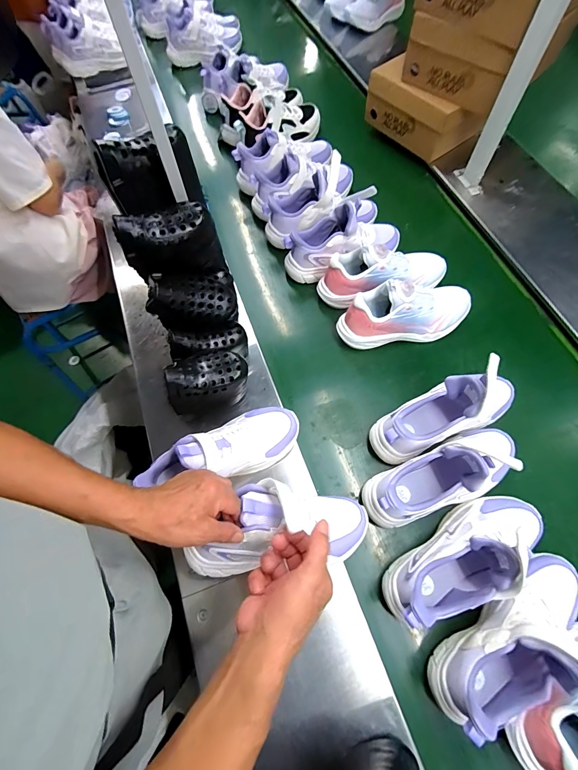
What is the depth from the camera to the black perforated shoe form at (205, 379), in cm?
54.6
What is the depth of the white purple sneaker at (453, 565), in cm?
47.0
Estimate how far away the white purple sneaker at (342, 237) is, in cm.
70.7
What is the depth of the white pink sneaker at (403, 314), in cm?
64.5
